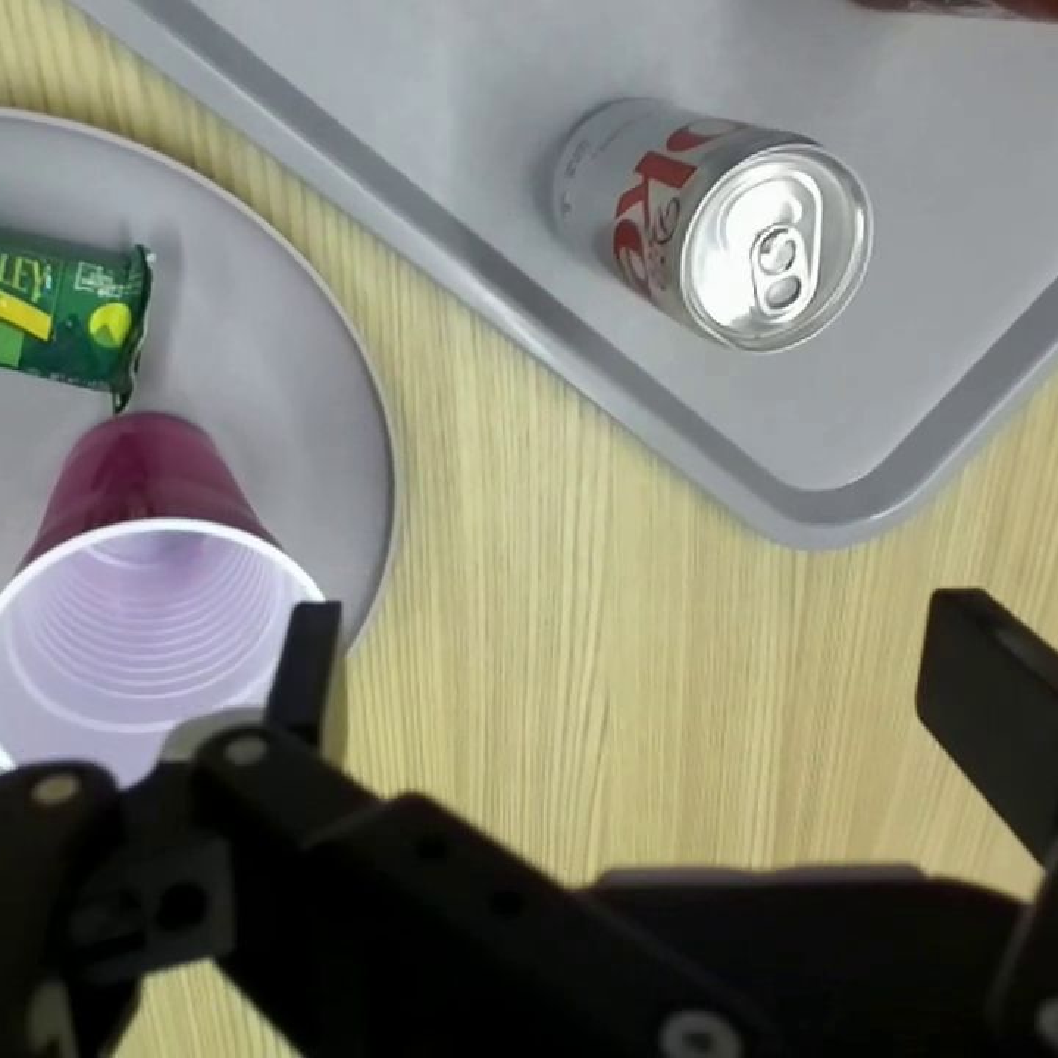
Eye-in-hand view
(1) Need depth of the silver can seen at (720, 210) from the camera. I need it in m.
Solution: Around 0.273 m
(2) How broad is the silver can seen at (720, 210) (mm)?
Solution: Around 55 mm
